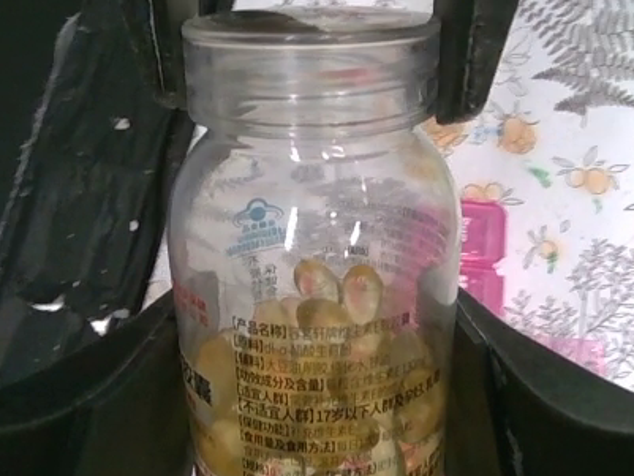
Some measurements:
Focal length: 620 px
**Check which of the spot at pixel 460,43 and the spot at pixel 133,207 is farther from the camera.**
spot at pixel 133,207

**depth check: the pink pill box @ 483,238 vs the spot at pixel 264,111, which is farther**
pink pill box @ 483,238

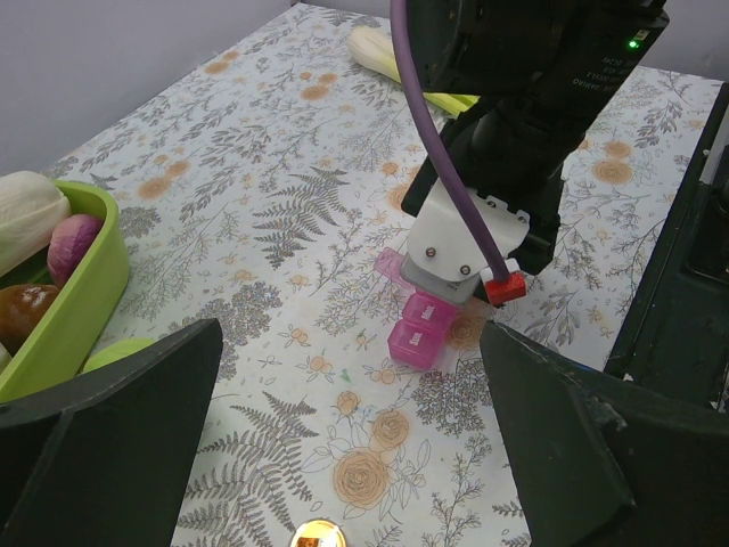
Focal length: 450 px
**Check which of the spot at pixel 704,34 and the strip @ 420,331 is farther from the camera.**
spot at pixel 704,34

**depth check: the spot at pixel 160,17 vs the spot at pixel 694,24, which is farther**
spot at pixel 160,17

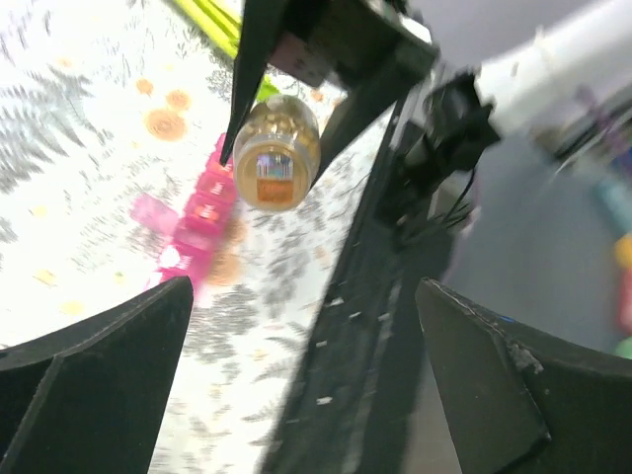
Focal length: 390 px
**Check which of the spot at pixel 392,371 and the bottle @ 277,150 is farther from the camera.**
spot at pixel 392,371

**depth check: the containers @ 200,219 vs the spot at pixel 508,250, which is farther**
spot at pixel 508,250

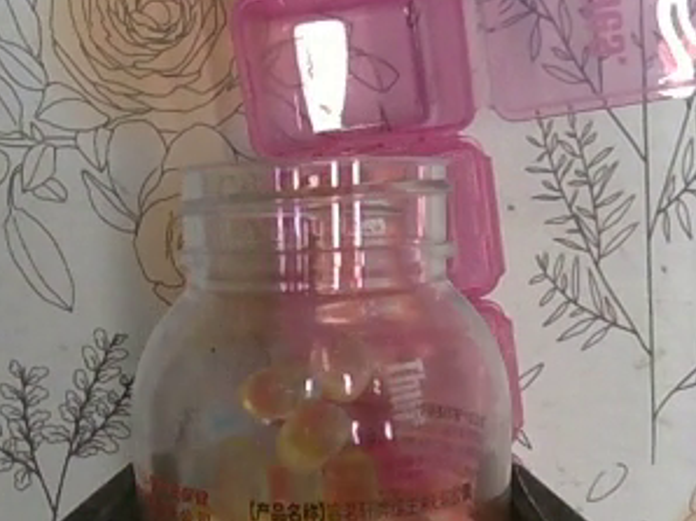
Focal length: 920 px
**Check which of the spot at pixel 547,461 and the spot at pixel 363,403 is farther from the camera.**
spot at pixel 547,461

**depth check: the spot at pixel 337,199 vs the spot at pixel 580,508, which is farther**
spot at pixel 580,508

